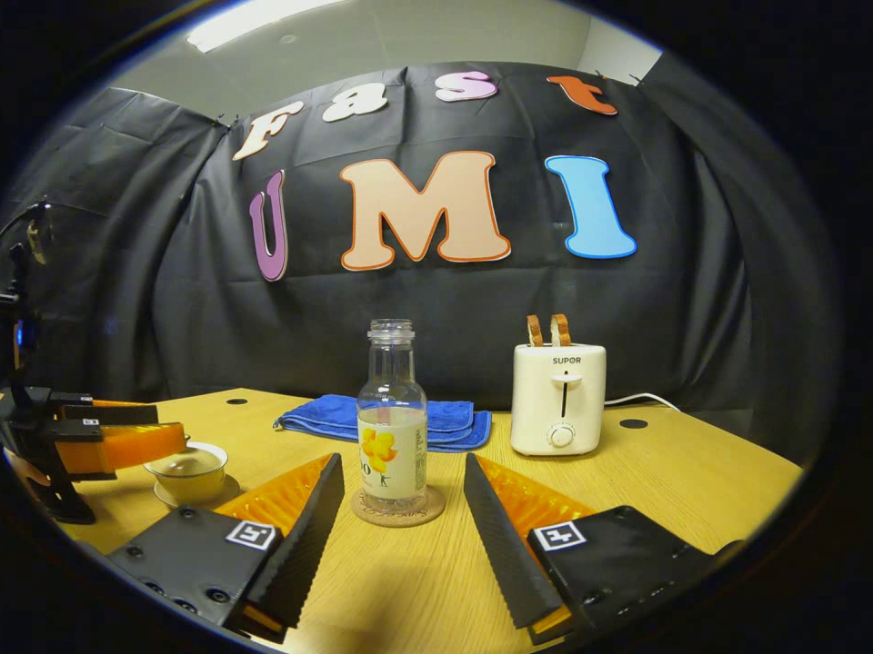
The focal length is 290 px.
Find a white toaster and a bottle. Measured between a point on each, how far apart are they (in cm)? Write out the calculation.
White toaster: pixel (557, 380), depth ≈ 32.2 cm
Bottle: pixel (392, 398), depth ≈ 22.4 cm
Offset across the image ≈ 19.4 cm
Depth offset = 32.2 - 22.4 = 9.8 cm
Straight-line distance = sqrt(offset across the image^2 + depth offset^2) = sqrt(19.4^2 + 9.8^2) = 21.7 cm
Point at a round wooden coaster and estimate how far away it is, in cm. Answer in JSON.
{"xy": [436, 502], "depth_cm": 25.0}
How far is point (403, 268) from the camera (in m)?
0.63
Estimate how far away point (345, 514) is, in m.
0.23
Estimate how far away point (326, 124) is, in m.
0.69
